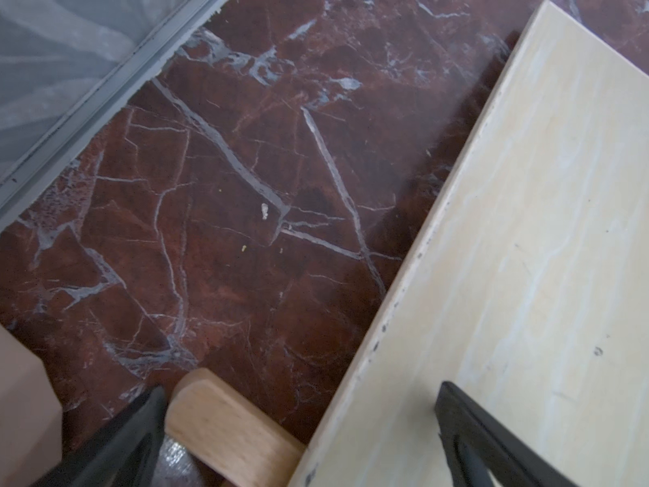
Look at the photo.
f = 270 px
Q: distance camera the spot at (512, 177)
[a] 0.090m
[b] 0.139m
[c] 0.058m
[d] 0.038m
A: b
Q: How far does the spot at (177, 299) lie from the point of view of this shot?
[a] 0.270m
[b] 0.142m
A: b
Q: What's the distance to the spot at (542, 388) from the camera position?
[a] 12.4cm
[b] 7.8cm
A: a
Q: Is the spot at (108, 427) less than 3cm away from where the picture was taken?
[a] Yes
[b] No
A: b
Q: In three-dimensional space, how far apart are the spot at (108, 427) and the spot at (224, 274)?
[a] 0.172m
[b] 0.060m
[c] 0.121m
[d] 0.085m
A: d
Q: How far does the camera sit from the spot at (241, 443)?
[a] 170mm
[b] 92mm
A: b
